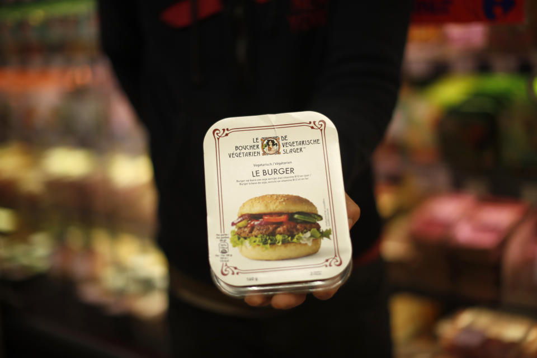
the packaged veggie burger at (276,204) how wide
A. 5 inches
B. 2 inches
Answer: A.
